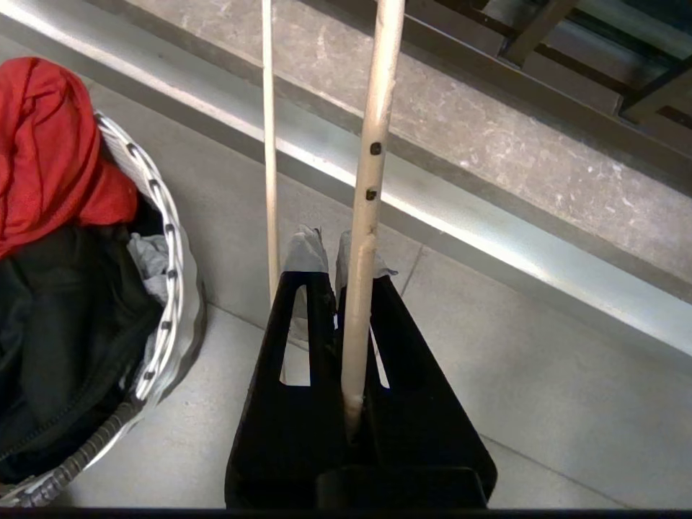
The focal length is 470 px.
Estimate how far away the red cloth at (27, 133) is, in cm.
34.0
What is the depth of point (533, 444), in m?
0.69
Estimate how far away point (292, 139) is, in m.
0.65
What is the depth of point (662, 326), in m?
0.63
